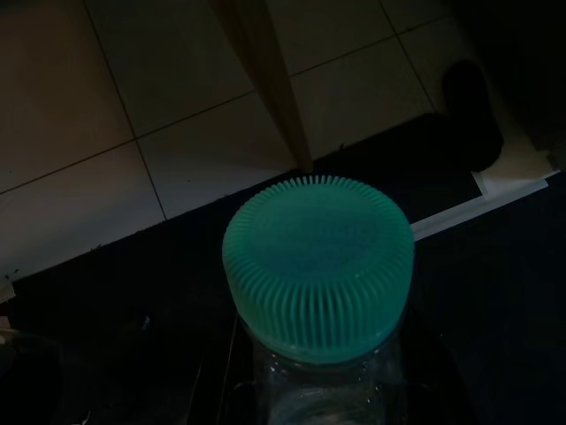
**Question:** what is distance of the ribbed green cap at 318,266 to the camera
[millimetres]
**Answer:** 62 mm.

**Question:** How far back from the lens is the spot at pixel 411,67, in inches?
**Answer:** 25.9 in.

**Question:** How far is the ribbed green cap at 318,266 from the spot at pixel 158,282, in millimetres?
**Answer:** 620 mm.

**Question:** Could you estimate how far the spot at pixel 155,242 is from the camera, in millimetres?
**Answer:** 636 mm.

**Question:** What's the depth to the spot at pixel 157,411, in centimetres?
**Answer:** 59.2 cm.

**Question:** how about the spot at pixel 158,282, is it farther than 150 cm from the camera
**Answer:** No.

